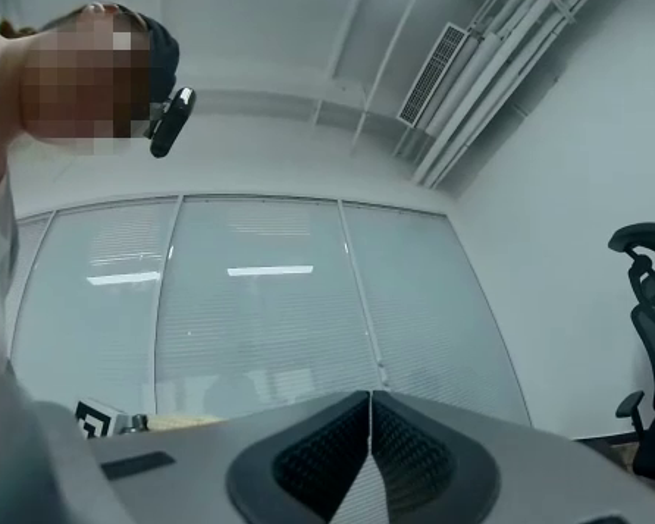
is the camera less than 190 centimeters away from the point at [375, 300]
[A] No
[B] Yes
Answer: [B] Yes
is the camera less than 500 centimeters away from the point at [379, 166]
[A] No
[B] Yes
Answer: [B] Yes
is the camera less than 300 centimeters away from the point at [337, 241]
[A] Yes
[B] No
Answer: [A] Yes
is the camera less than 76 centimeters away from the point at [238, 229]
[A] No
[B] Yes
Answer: [A] No
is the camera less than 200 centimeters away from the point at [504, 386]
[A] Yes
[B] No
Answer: [A] Yes
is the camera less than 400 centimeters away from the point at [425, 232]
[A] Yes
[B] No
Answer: [A] Yes
